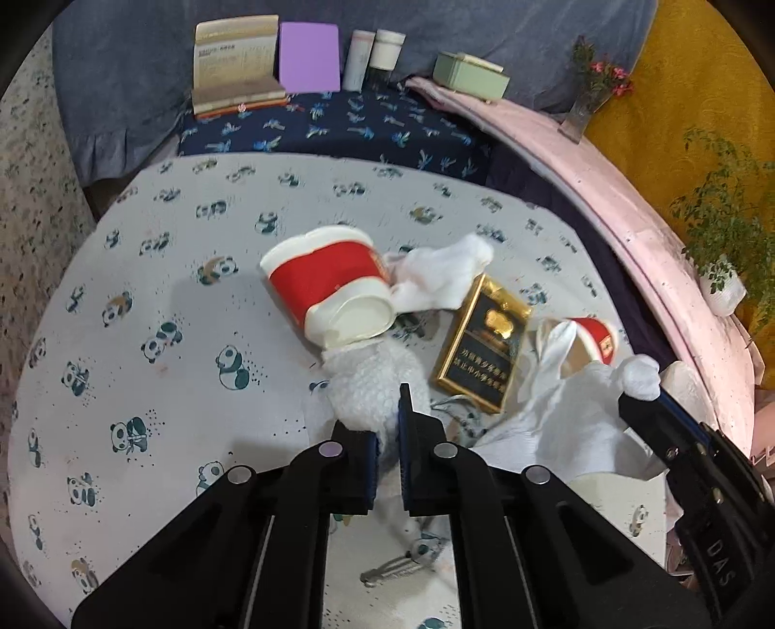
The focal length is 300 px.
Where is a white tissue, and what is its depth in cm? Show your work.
Pixel: (429, 278)
Endpoints: (436, 249), (450, 309)
Apparent size = sqrt((450 - 436)**2 + (309 - 249)**2) = 62 px
Real size ~ 4.4 cm
Distance = focal length * real size / apparent size = 300 * 4.4 / 62 = 21.3 cm
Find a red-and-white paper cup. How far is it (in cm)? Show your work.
Pixel: (329, 276)
Endpoints: (289, 310), (381, 260)
Apparent size = sqrt((381 - 289)**2 + (310 - 260)**2) = 105 px
Real size ~ 7.0 cm
Distance = focal length * real size / apparent size = 300 * 7.0 / 105 = 20.0 cm
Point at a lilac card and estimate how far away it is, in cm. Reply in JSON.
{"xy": [308, 66], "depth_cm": 54.4}
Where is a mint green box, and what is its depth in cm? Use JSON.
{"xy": [477, 77], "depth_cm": 60.0}
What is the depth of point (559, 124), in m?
0.900
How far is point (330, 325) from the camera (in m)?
0.169
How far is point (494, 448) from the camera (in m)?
0.138
